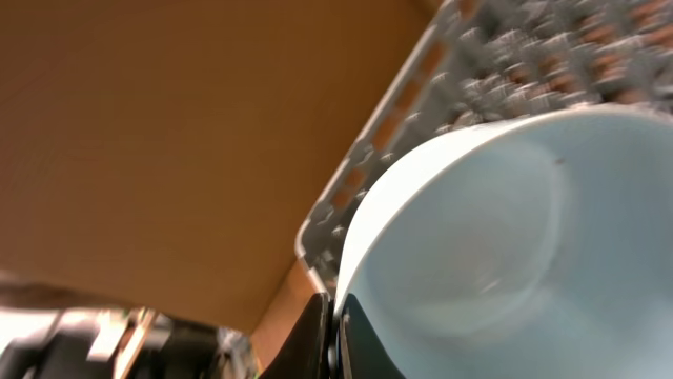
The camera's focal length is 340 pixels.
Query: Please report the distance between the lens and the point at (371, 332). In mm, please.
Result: About 70mm
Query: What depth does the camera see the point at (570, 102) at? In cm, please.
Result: About 32.7cm
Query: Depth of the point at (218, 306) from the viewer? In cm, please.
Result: About 60.5cm
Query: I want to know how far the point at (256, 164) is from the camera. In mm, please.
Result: About 555mm
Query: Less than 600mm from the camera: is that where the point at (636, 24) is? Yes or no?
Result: Yes
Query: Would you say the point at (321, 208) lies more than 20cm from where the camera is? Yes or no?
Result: Yes
